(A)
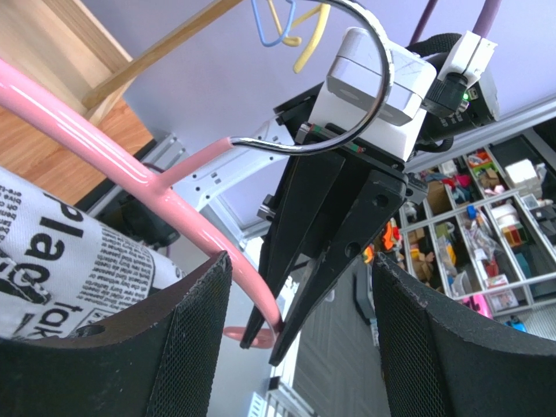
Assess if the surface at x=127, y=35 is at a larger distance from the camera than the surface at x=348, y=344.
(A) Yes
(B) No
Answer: (B) No
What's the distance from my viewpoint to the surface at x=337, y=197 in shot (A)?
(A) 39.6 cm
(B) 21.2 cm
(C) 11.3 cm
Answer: (B) 21.2 cm
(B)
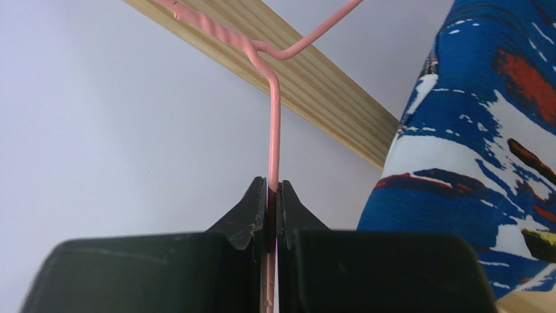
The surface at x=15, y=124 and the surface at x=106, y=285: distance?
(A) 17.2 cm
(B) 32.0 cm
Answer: (B) 32.0 cm
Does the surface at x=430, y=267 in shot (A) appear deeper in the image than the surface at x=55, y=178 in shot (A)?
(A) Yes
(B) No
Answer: (A) Yes
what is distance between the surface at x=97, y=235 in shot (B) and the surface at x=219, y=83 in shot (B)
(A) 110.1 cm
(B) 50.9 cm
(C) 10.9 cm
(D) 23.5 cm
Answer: (D) 23.5 cm
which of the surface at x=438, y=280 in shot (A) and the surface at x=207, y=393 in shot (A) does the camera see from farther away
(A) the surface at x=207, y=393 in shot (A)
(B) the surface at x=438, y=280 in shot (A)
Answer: (B) the surface at x=438, y=280 in shot (A)
